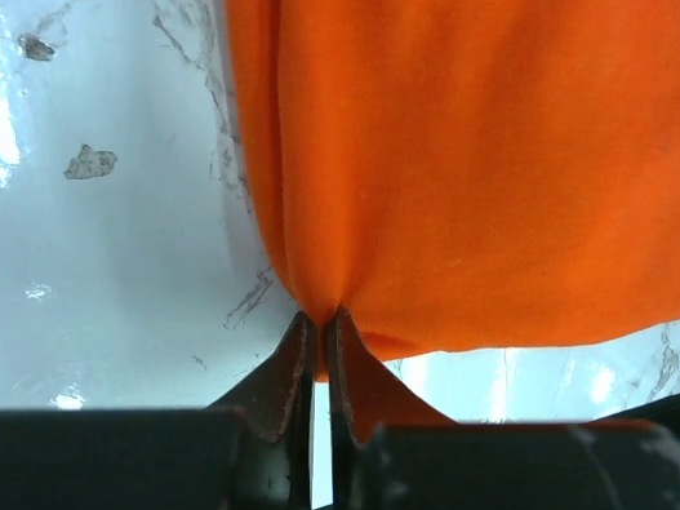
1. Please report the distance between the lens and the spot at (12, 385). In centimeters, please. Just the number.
12.5
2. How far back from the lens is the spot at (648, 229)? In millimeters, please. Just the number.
181
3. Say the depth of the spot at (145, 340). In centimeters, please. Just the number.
13.4
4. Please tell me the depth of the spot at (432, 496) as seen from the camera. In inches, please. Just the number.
1.3
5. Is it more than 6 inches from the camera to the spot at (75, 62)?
No.
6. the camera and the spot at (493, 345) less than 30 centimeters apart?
Yes.
